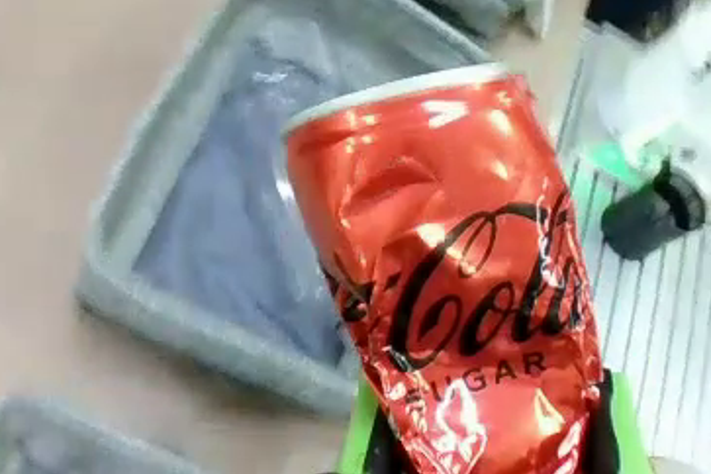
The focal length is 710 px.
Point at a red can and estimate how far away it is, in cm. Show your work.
Location: (433, 200)
Edge pixels: (381, 396), (595, 332)
Span in the image = √((595 - 381)² + (396 - 332)²) = 223 px
True span ≈ 4.1 cm
Distance from the camera = focal length · true span / span in the image = 710 · 4.1 / 223 = 13.1 cm
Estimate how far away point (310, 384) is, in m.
0.396
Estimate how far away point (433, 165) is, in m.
0.121
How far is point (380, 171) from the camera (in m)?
0.120
